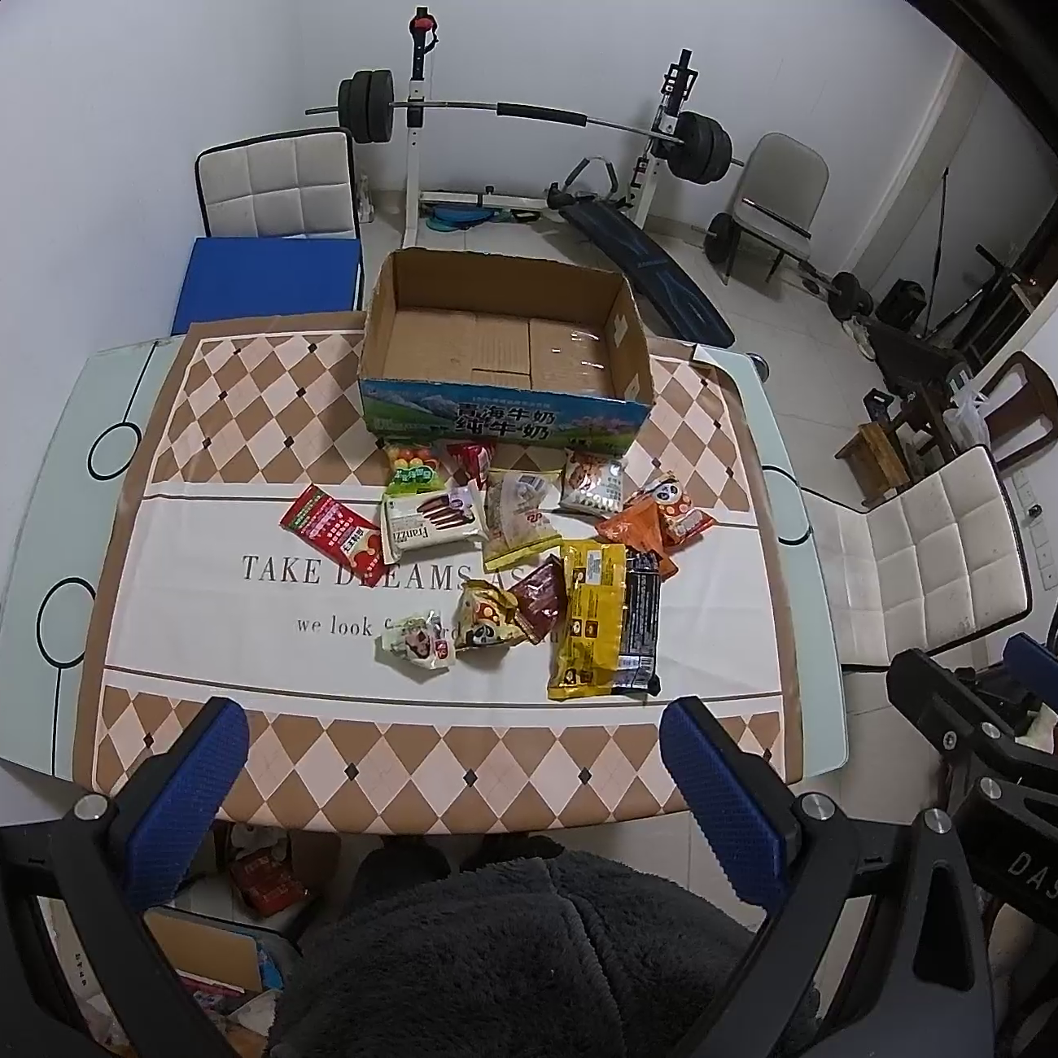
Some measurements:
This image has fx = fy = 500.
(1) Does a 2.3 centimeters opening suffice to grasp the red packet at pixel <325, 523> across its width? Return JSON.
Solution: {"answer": false}
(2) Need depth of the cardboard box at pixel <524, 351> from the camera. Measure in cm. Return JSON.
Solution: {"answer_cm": 65.6}
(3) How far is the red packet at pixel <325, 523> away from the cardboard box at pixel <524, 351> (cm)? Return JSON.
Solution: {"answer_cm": 36.5}
